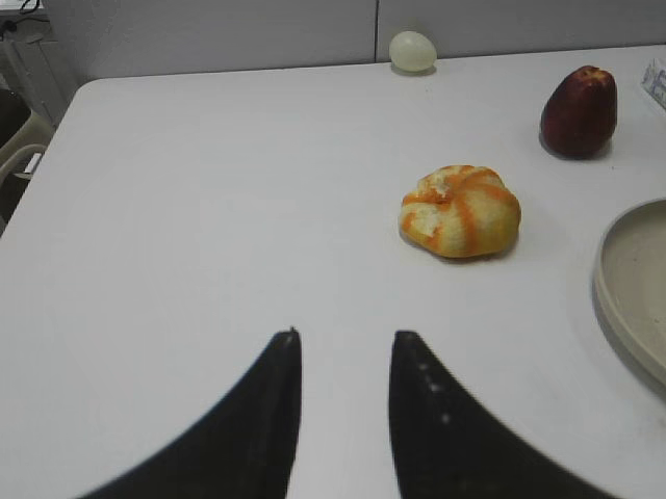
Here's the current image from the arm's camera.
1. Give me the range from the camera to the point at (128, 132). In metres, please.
0.563m.
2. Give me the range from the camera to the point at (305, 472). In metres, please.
0.310m.
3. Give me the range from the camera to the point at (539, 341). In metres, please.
0.362m.
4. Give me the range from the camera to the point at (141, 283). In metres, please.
0.414m.
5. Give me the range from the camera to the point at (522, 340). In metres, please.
0.363m.
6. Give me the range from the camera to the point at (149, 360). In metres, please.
0.365m.
